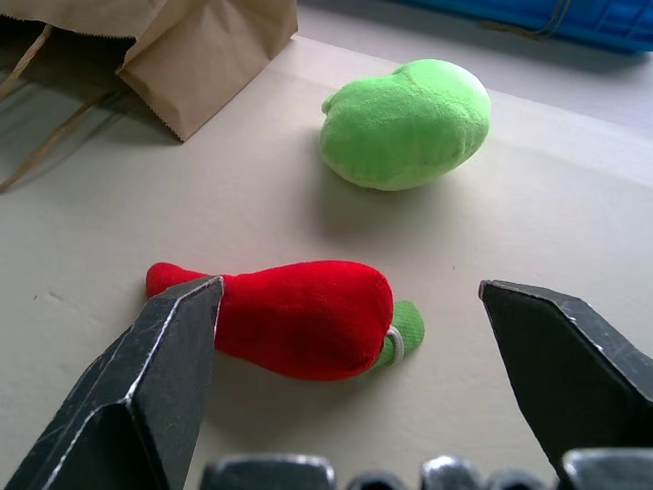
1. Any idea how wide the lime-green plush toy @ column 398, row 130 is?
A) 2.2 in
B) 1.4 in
A) 2.2 in
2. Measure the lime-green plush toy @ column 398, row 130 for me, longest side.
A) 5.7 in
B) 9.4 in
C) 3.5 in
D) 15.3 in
C) 3.5 in
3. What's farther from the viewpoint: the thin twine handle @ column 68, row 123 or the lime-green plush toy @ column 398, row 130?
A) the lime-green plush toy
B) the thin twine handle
B) the thin twine handle
